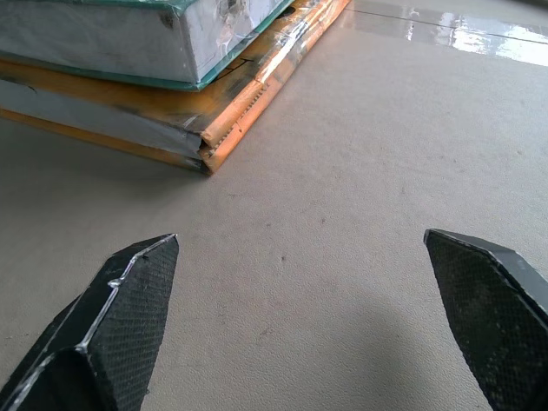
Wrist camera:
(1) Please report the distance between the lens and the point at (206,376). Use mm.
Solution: about 91 mm
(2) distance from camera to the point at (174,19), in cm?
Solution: about 11.5 cm
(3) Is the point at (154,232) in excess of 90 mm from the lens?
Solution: yes
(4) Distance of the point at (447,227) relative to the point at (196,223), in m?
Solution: about 0.092 m
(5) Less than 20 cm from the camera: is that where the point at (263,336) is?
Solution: yes
